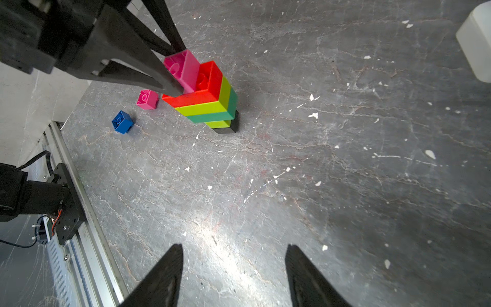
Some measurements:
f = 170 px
1. In your own frame, how far and which ways do you need to move to touch the pink block at pixel 181,63?
0.055 m left, 0.086 m up and 0.121 m forward in the hand's frame.
2. Along the gripper's forward direction, how far do the fingertips have left to the blue brick at pixel 121,122?
About 0.277 m.
3. The blue brick at pixel 121,122, relative to the gripper: left side or right side?
Left, no doubt.
